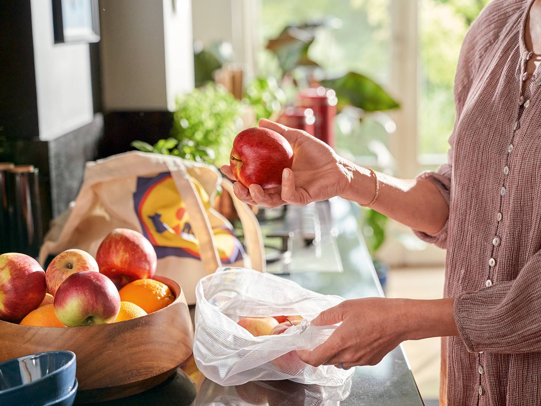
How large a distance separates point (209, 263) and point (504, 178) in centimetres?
54

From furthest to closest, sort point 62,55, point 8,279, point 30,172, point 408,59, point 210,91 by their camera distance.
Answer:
point 408,59 > point 210,91 > point 62,55 > point 30,172 > point 8,279

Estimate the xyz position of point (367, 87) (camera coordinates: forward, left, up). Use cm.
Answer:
(318, -51, 61)

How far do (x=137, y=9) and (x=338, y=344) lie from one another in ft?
4.74

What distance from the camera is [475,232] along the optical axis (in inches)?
37.5

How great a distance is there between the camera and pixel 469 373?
976mm

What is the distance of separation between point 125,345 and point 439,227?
2.09 ft

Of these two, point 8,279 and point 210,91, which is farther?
point 210,91

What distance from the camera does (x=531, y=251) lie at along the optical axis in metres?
0.87

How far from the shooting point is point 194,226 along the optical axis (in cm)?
112

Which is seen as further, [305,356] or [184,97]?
[184,97]

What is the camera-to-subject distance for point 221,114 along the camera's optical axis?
183 centimetres

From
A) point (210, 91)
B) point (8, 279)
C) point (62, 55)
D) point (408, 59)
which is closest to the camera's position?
point (8, 279)

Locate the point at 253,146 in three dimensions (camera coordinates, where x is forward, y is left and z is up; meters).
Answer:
(0.98, 0.03, 0.09)

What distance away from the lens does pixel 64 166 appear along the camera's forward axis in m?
1.48

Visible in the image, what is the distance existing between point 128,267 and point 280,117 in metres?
1.22

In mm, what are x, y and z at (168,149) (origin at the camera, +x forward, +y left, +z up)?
(1870, 317, 166)

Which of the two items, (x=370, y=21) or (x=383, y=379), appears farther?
(x=370, y=21)

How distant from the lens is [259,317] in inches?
38.3

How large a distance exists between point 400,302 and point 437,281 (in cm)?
329

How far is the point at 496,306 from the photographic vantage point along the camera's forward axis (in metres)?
0.82

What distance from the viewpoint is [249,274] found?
3.35ft

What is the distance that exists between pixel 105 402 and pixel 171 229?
43cm
